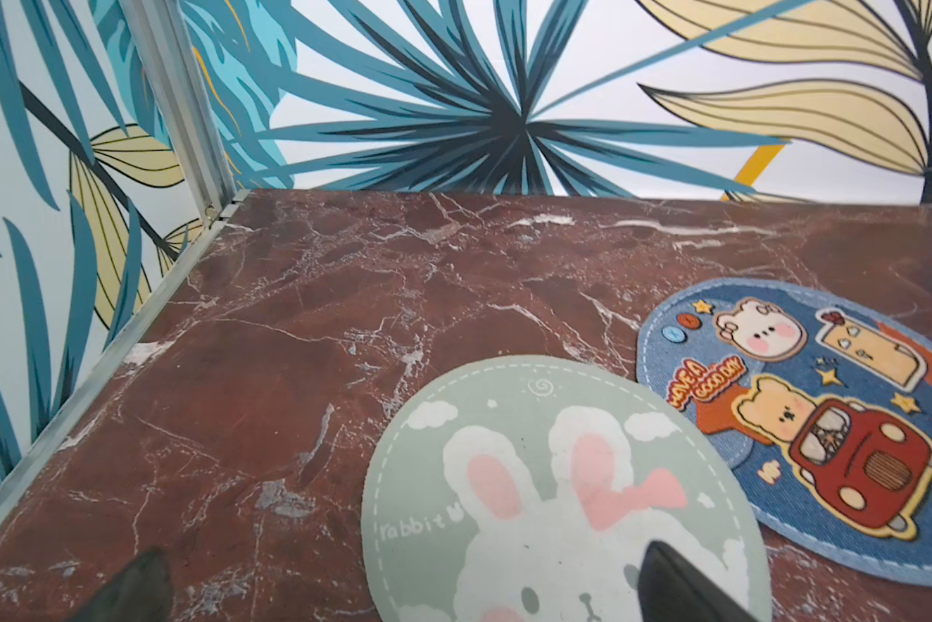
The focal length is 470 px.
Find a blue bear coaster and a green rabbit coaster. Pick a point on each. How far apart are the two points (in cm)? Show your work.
Blue bear coaster: at (863, 430), depth ≈ 24.4 cm
Green rabbit coaster: at (533, 532), depth ≈ 21.8 cm
Difference in the image plane ≈ 18.1 cm
Depth difference = 24.4 − 21.8 = 2.6 cm
Straight-line distance = √(difference in the image plane² + depth difference²) = √(18.1² + 2.6²) = 18.3 cm
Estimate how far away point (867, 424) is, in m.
0.246
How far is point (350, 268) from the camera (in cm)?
37.2
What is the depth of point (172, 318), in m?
0.344
